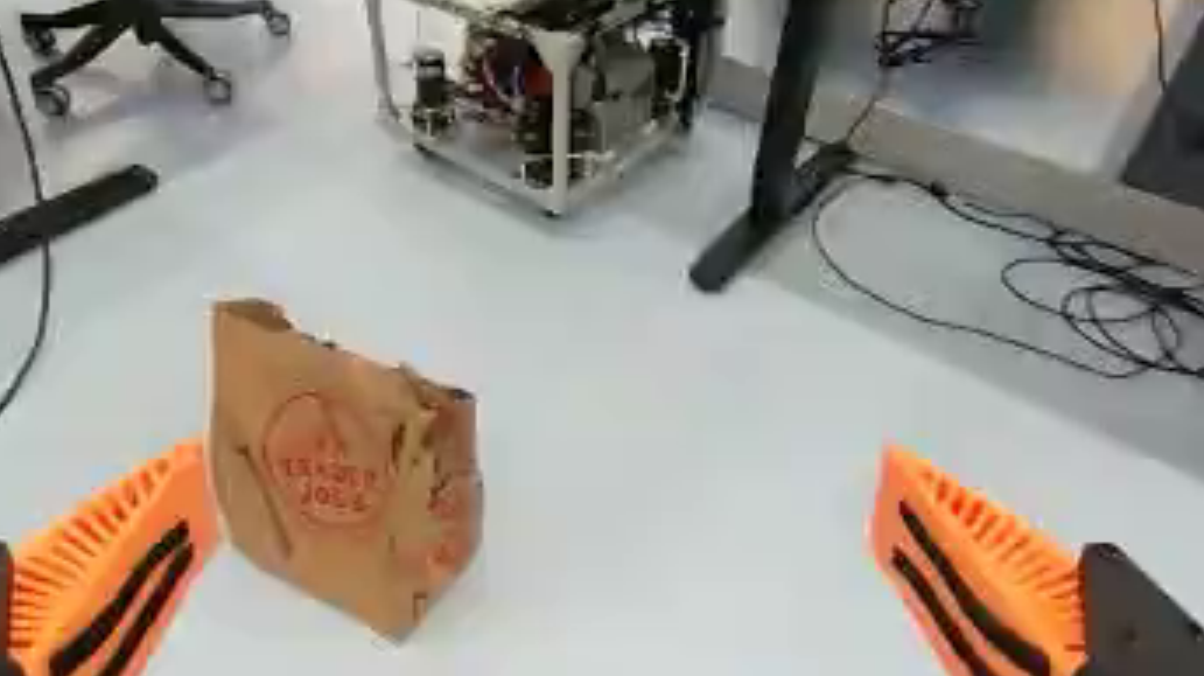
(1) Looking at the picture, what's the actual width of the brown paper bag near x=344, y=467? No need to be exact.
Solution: 364 millimeters
